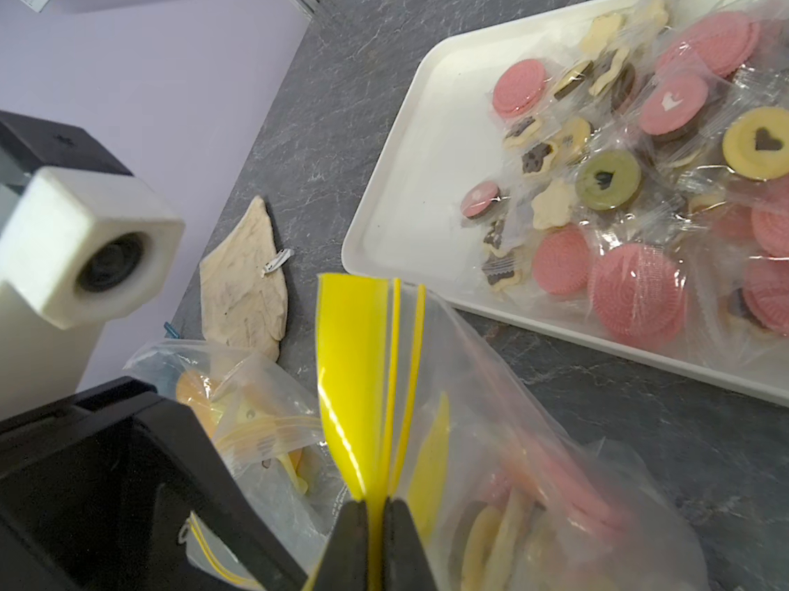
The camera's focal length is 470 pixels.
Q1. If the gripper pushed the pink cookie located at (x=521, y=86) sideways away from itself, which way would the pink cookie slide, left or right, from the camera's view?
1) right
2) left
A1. 1

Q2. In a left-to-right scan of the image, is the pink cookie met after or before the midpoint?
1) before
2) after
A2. 2

